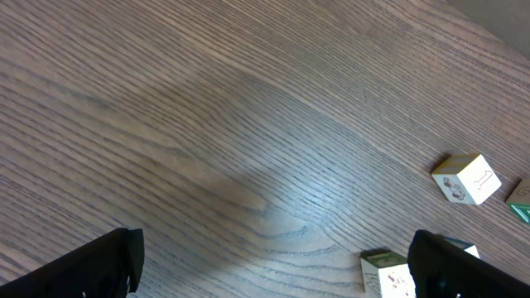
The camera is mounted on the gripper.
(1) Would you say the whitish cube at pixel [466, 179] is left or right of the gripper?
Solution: Right
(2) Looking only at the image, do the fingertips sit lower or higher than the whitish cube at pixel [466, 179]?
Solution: Lower
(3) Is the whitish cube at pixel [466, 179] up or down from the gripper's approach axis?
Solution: Down
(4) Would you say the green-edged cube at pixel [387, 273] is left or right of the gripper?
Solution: Right
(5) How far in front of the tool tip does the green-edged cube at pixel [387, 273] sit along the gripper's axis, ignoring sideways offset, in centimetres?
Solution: About 6.6 cm
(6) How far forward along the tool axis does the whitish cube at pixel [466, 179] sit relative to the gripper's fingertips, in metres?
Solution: About 0.110 m
